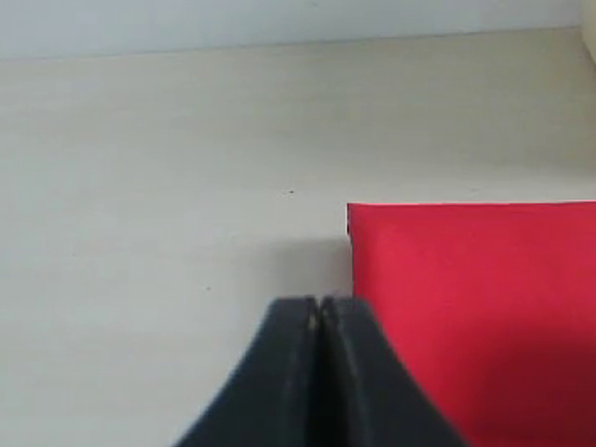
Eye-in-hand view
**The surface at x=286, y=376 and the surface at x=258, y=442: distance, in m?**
0.014 m

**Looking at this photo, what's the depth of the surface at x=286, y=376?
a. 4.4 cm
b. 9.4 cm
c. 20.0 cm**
b

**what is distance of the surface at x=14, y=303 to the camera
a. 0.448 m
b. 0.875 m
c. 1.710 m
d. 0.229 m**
a

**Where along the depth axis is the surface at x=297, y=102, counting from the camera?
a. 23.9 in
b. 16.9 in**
a

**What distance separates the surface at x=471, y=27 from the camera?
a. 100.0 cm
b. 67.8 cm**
b

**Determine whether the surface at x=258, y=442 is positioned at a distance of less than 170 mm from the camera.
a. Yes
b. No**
a

